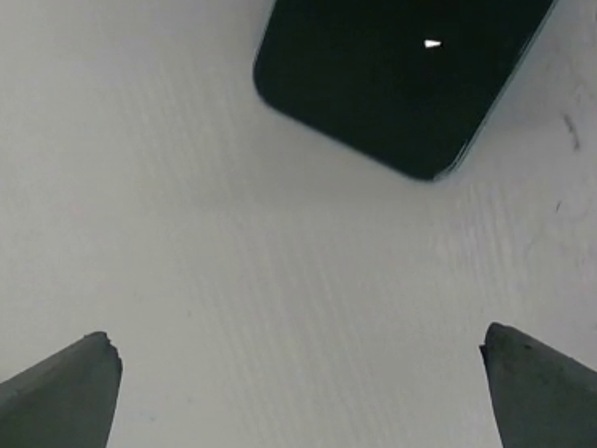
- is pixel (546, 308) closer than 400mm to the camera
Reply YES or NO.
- YES
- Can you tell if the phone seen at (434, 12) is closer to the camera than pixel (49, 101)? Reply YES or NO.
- YES
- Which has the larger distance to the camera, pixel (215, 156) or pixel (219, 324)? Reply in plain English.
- The farther one is pixel (219, 324).
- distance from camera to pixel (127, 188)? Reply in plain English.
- 244mm or so.
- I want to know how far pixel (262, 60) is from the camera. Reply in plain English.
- It's 199mm away.
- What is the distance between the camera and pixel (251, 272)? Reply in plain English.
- Estimated at 243mm.
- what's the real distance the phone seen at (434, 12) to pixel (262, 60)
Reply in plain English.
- It's about 54mm.
